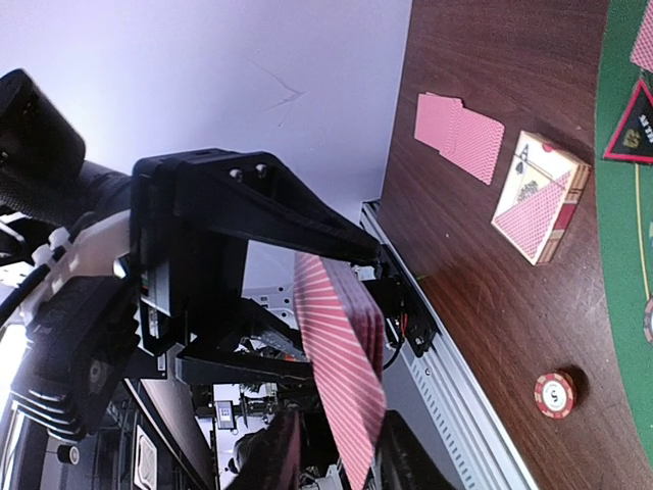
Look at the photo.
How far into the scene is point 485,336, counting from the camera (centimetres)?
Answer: Point 485,336 sits about 33.8 cm away.
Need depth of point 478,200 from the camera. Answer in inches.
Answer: I'd say 13.4 in.
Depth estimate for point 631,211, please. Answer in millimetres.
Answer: Close to 169 mm.
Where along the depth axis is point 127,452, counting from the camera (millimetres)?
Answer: Looks like 3585 mm.
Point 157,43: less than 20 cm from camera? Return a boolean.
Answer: false
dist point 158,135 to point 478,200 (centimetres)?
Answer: I get 48.5 cm.
